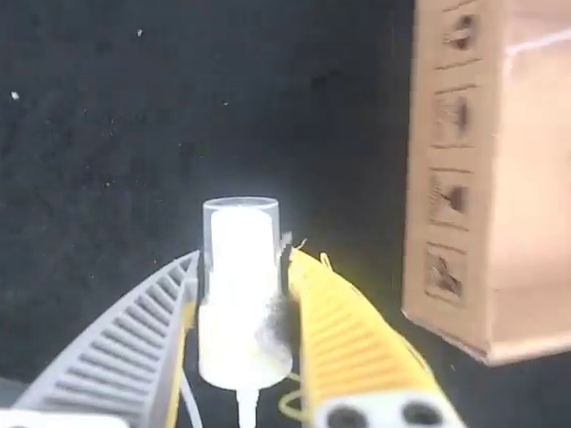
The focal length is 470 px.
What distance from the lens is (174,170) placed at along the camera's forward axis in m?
0.185

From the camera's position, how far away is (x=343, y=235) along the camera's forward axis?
0.214 metres

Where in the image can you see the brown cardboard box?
[504,166]

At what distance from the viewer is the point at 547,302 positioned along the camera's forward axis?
236 millimetres

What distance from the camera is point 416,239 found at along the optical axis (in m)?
0.221

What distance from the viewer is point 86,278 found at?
176 mm

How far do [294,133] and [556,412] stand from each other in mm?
215

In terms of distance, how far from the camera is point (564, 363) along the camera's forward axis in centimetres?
26.8

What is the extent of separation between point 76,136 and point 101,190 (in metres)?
0.022

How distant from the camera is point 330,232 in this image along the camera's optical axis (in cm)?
21.1

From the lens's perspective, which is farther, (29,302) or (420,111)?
(420,111)

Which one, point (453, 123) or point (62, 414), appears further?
point (453, 123)

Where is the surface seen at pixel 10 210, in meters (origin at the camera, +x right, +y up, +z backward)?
(-0.099, 0.001, -0.166)

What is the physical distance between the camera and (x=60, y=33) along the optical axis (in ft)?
0.548

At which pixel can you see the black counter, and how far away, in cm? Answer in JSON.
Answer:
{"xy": [73, 114], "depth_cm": 17.1}

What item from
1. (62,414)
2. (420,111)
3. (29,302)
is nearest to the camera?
(62,414)

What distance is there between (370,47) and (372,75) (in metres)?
0.012

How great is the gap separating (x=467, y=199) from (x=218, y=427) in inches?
5.41

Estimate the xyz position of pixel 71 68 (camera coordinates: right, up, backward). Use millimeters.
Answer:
(-79, 54, -169)

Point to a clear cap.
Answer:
(242, 243)
